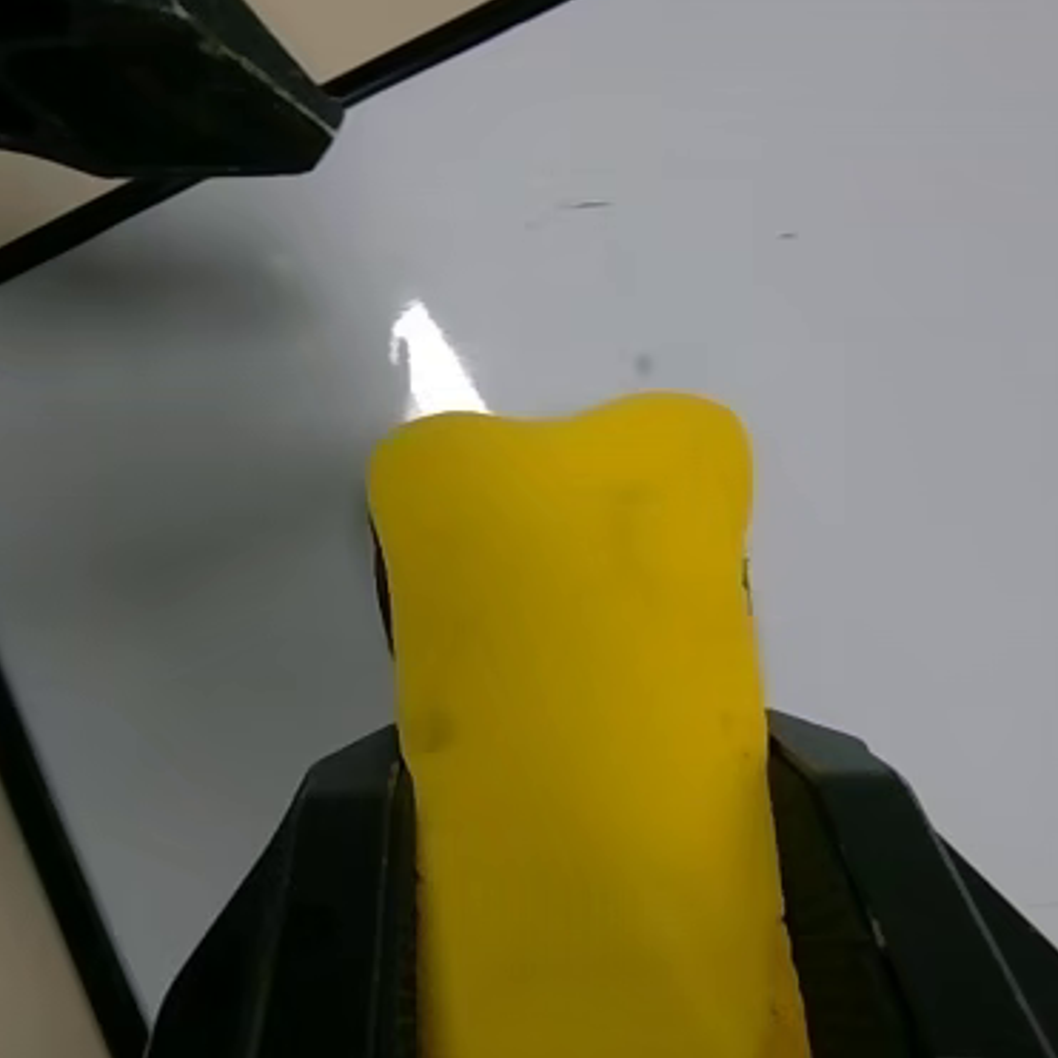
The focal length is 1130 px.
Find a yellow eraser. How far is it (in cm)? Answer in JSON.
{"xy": [608, 1005], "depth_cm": 7.6}
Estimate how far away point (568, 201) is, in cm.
12.8
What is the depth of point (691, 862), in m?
0.08
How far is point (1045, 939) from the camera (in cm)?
6.7
